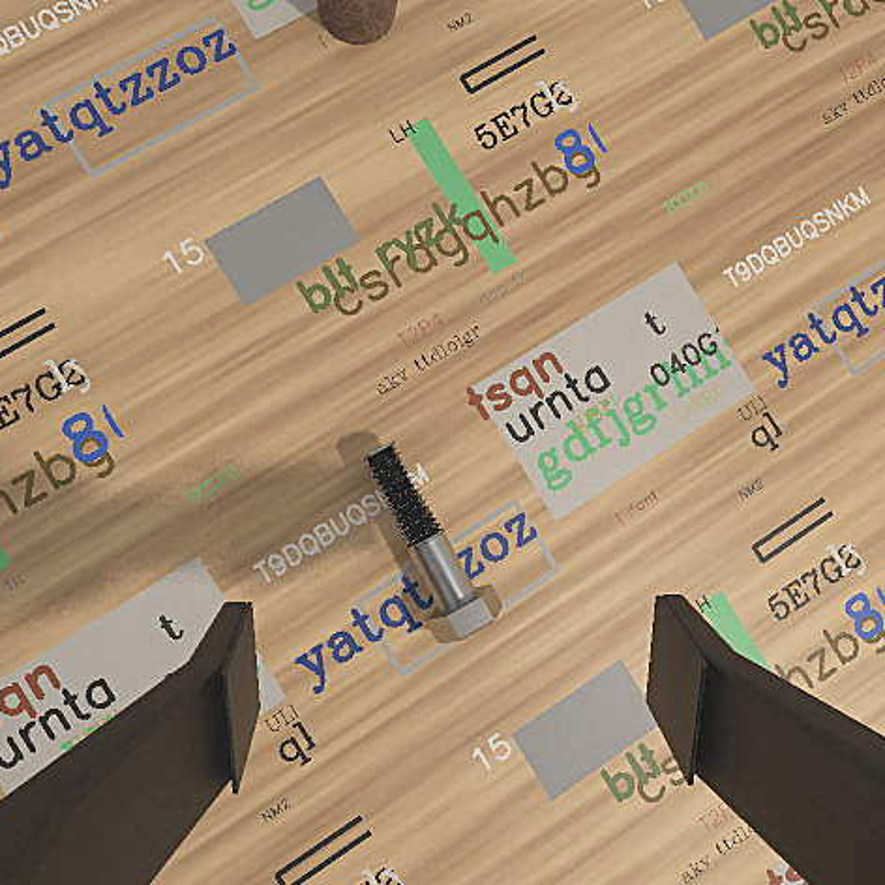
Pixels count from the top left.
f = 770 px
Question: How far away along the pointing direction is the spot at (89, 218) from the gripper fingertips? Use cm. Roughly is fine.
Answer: Looks like 11 cm.

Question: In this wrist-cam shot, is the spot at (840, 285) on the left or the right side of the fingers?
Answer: Pretty sure it's right.

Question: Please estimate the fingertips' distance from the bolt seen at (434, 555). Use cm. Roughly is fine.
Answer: Something like 7 cm.

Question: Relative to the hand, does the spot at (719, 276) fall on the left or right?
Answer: Right, judging by the image.

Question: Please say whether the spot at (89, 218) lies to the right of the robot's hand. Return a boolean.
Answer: false

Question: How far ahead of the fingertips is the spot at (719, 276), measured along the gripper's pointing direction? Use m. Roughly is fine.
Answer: 0.12 m along the approach axis.

